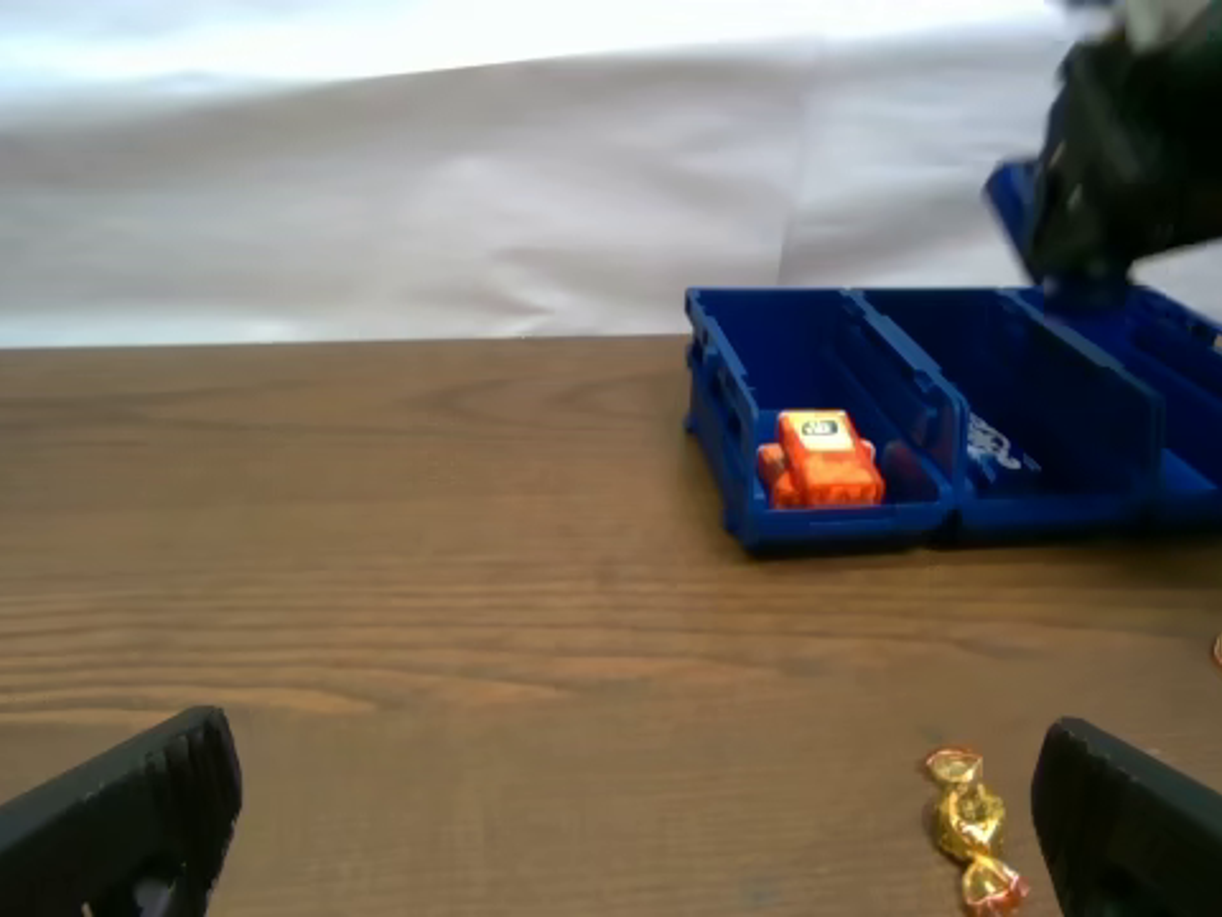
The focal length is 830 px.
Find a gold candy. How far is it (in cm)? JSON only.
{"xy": [968, 813], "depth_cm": 27.1}
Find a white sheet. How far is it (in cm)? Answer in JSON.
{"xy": [131, 169], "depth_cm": 53.0}
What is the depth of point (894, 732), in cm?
31.2
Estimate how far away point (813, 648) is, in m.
0.349
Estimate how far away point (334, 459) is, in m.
0.467
